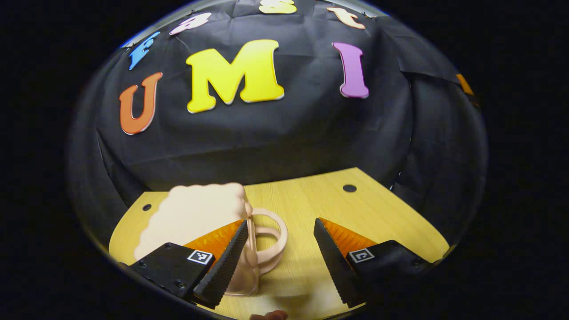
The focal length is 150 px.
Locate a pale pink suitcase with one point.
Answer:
[199, 222]

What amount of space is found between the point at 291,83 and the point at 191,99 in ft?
1.14

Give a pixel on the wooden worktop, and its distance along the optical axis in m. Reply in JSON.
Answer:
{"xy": [311, 200], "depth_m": 0.432}

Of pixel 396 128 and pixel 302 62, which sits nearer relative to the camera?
pixel 302 62

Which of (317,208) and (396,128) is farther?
(396,128)

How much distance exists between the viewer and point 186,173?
0.46m

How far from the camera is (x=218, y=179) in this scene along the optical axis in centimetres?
48.9

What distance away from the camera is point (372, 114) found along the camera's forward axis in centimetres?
49.0

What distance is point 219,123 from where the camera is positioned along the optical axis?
0.41 m

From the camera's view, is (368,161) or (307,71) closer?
(307,71)

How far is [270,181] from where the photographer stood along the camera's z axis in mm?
534

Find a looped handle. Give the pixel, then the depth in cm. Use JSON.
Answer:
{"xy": [269, 242], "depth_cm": 28.7}

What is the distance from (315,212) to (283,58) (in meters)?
0.57

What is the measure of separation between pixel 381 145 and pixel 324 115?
0.33 m

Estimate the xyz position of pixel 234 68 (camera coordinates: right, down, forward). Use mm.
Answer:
(-164, -348, 348)

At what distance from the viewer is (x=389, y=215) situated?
312mm

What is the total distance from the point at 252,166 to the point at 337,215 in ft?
1.10

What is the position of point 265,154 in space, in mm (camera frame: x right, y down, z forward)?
(-63, -28, 481)

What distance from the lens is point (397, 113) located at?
487mm

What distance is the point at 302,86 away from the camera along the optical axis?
41.3cm
